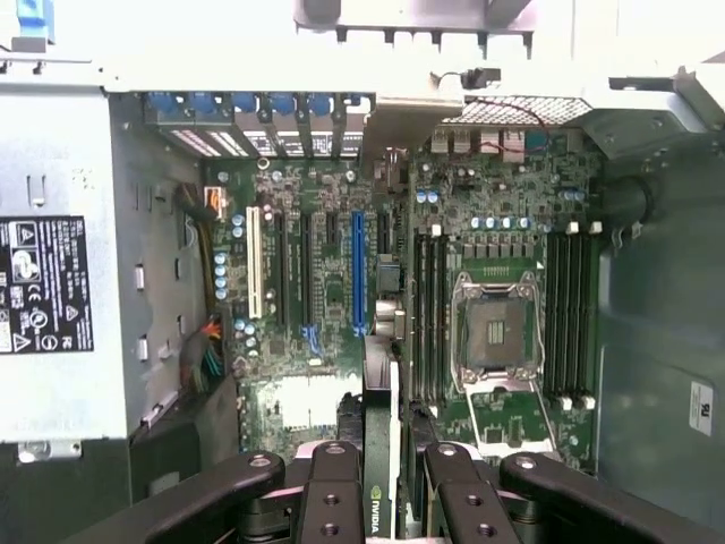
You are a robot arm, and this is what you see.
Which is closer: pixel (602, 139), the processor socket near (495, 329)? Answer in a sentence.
Between the processor socket near (495, 329) and pixel (602, 139), the nearer to the camera turns out to be pixel (602, 139).
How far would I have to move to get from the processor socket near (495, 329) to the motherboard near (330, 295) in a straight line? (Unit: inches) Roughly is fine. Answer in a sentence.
The segment joining the processor socket near (495, 329) and the motherboard near (330, 295) has a length of 6in.
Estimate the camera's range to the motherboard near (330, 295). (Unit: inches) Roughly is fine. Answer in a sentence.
The motherboard near (330, 295) sits 14in from the camera.
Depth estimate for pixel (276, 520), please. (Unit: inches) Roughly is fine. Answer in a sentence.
Along the camera's viewing axis, pixel (276, 520) is 4in out.
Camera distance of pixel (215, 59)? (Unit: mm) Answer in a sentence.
From the viewpoint of this photo, pixel (215, 59) is 199mm away.
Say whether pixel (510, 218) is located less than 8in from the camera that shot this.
no
